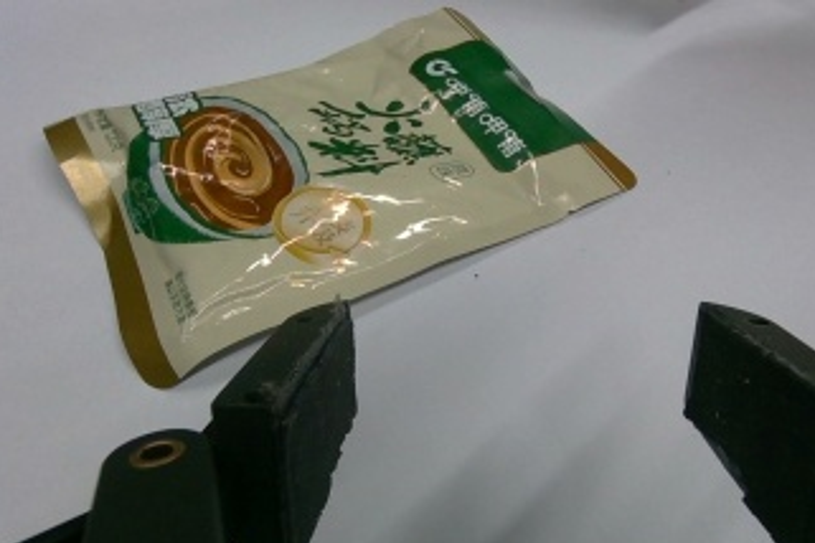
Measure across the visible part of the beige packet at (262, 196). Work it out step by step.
Physical size ≈ 16.5 cm
Opposite edges: (108, 256), (532, 93)
Size in pixels = √((532 − 108)² + (256 − 93)²) = 454 px
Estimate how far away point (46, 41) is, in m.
0.236
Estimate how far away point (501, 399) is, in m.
0.154
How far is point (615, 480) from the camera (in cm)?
14.3
